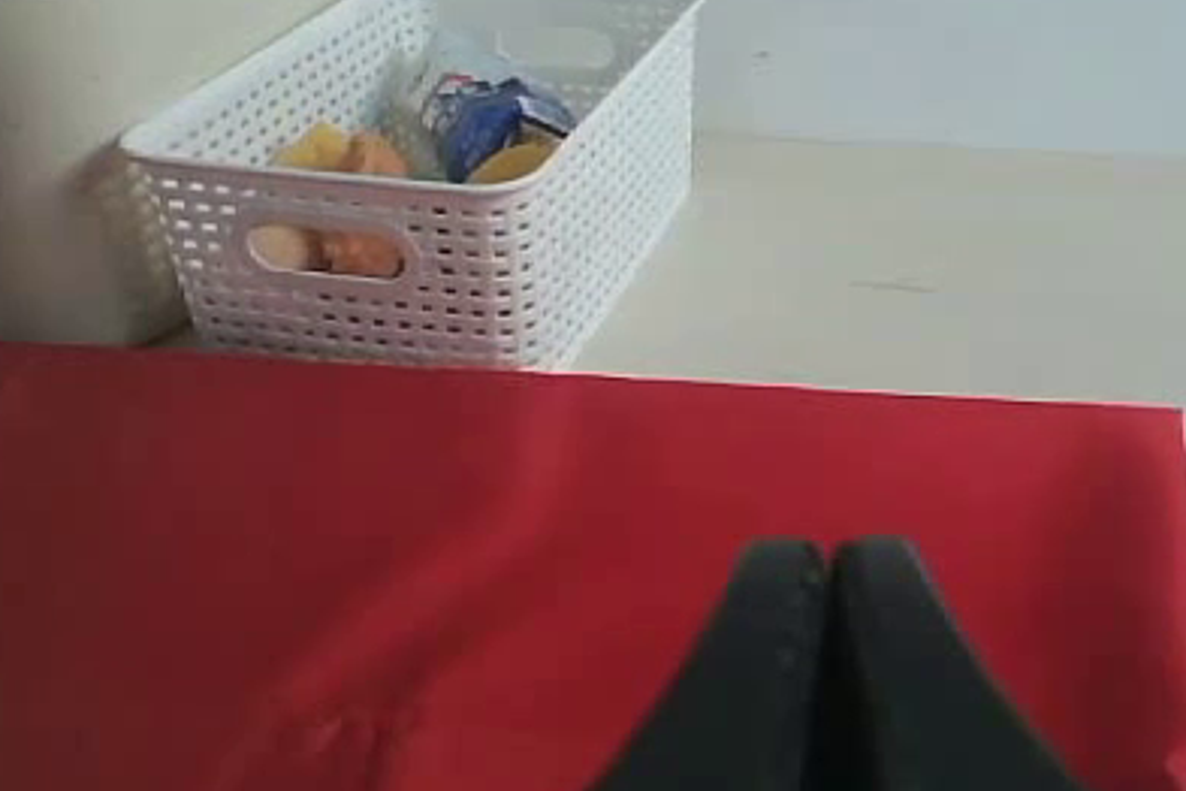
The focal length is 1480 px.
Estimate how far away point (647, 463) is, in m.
0.458
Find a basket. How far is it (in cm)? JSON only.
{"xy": [517, 264], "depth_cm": 48.1}
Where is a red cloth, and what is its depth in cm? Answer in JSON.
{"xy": [251, 653], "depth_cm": 39.2}
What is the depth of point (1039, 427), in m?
0.467
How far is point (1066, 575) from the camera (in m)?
0.403
